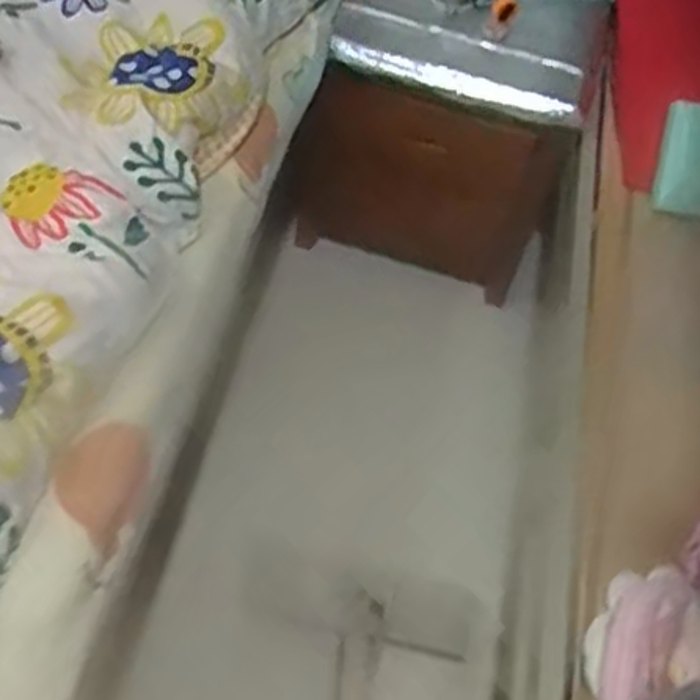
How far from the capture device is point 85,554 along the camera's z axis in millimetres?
964

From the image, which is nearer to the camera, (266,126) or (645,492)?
(645,492)

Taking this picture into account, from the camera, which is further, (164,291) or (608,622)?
(164,291)

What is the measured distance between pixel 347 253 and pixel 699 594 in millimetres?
1142

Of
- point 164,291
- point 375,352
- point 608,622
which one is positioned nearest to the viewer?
point 608,622

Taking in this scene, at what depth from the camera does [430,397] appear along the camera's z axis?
6.185 ft

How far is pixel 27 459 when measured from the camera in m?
0.969

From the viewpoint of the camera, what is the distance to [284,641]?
4.221 ft

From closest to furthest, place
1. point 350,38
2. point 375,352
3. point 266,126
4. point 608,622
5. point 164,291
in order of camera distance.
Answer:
point 608,622 < point 164,291 < point 266,126 < point 350,38 < point 375,352

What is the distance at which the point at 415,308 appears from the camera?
6.478 feet

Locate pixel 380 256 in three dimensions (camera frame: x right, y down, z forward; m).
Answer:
(0.065, -0.196, 2.002)

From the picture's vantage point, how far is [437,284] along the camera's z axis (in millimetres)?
1989

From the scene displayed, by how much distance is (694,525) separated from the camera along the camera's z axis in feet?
3.730

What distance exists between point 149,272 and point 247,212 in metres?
0.217

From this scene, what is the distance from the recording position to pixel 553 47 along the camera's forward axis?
1689mm

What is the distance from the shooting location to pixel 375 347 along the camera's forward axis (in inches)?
76.39

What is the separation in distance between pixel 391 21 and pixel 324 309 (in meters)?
0.605

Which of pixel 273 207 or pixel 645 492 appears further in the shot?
pixel 273 207

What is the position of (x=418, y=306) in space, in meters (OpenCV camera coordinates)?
(0.143, -0.090, 1.978)

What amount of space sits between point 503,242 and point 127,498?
1.137m

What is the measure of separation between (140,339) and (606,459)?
0.625 m

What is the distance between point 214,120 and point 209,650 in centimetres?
71.8

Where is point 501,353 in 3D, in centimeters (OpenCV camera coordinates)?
(30.7, 0.8, 191.0)
